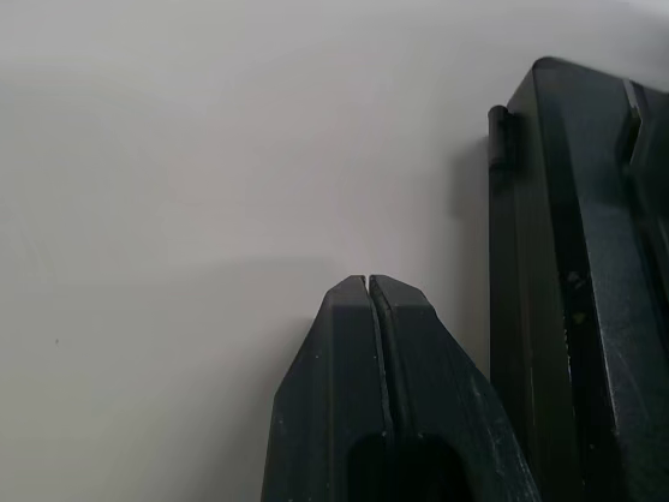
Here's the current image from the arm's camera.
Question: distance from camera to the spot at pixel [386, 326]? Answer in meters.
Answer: ~0.07 m.

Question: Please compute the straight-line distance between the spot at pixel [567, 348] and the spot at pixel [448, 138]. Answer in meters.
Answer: ~0.09 m.

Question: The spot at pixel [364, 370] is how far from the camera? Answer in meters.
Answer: ~0.06 m.

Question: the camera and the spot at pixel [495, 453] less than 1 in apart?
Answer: Nope.

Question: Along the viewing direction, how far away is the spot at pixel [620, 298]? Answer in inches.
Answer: ~4 in.

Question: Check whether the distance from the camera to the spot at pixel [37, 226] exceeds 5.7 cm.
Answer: Yep.

